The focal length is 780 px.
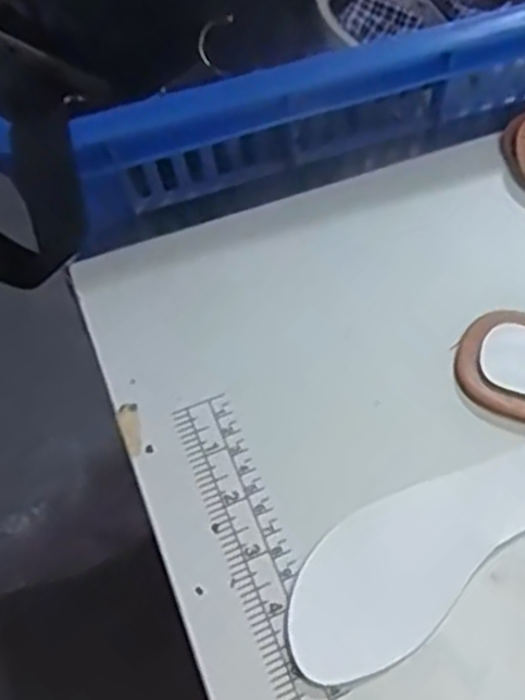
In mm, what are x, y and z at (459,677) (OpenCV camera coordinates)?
(80, 132, 310)

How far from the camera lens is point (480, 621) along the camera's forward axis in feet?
1.047

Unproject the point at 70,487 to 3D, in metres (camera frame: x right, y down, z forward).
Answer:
(-0.248, 0.183, 1.105)

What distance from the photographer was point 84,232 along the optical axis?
1.382 feet

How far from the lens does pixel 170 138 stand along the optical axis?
1.356ft

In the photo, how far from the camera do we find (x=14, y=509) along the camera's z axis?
1132 millimetres

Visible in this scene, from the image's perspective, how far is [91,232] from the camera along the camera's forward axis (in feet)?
1.395

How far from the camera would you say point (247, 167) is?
1.513 ft

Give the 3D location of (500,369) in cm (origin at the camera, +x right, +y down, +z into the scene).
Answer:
(11.6, 0.9, 36.7)

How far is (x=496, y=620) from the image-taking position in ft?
1.046

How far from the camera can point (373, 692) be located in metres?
0.309

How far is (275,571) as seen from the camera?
13.24 inches
